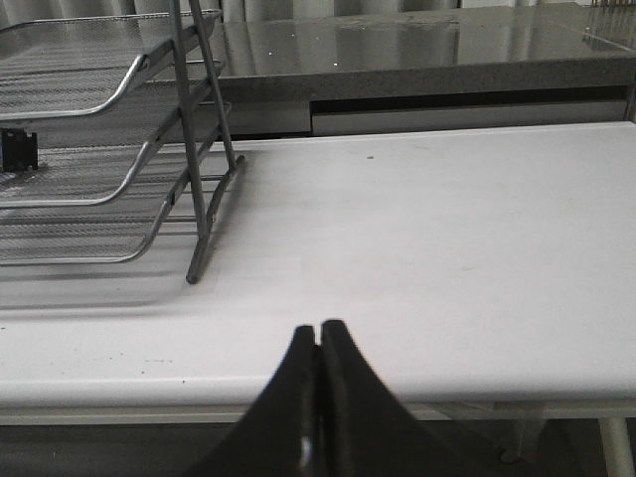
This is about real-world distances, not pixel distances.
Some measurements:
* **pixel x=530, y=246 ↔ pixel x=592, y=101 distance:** 0.371 m
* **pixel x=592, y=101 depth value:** 0.703 m
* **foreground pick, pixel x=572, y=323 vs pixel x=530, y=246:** pixel x=572, y=323
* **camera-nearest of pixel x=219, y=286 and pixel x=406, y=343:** pixel x=406, y=343
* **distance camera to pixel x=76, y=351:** 0.375 m
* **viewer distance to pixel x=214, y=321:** 0.394 m
